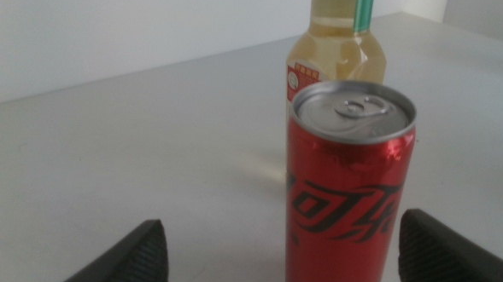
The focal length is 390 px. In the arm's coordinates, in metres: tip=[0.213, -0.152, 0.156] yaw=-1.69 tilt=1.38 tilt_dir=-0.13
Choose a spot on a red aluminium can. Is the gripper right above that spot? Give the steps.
Red aluminium can: pixel (349, 191)
Spot straight below the gripper: below the image
Gap right in the image ≈ 0.030 m
Gap up in the image ≈ 0.044 m
Image right, in the arm's axes = (cos(yaw), sin(yaw)) = (cos(-1.69), sin(-1.69)) = (-0.119, -0.993)
Image up, in the arm's axes = (-sin(yaw), cos(yaw)) = (0.993, -0.119)
Move = gap right * image right + gap up * image up = 0.030 * (-0.119, -0.993) + 0.044 * (0.993, -0.119) = (0.040, -0.035) m
New position = tip + move = (0.213, -0.152) + (0.040, -0.035) = (0.253, -0.187) m
Length of the move = sqrt(0.040^2 + (-0.035)^2) = 0.053 m
Lined up (within 0.02 m)? 0.053 >= 0.02, so no
